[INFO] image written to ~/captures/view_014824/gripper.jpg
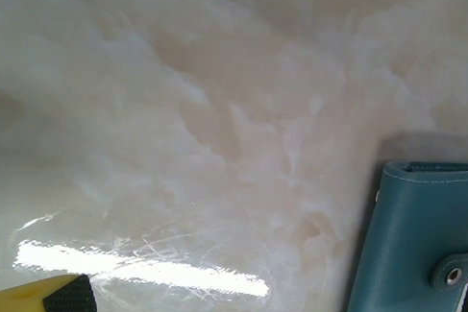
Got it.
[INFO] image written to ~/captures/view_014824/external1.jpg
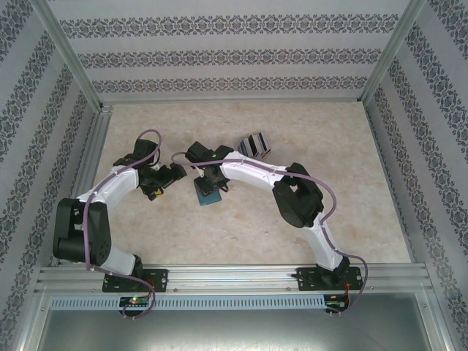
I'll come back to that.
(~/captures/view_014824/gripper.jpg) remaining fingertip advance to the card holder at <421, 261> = 2.7 inches.
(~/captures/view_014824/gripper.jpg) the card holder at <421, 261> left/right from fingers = Right 2.7 inches.
